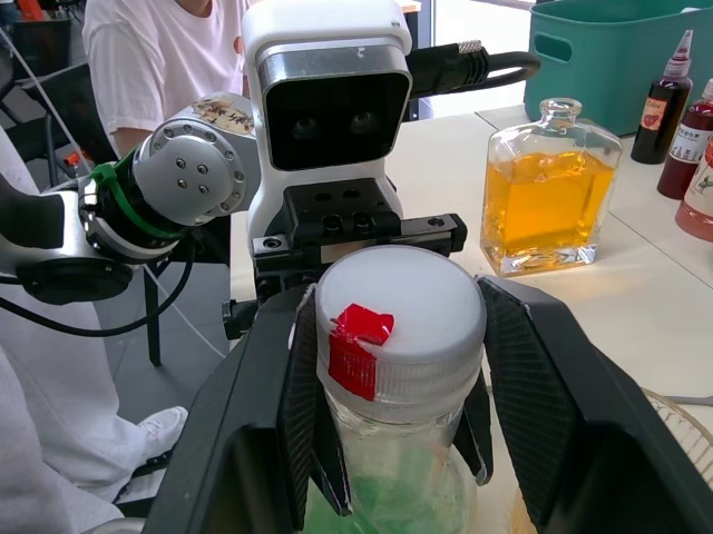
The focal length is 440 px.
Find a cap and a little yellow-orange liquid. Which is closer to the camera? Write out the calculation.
Cap: at (399, 310), depth ≈ 8.9 cm
Little yellow-orange liquid: at (543, 197), depth ≈ 34.7 cm
Compare the depths: 8.9 < 34.7
Answer: cap
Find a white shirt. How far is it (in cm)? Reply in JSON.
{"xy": [159, 58], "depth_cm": 82.5}
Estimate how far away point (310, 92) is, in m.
0.109
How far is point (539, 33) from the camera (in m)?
0.573
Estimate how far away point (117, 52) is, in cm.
78.5
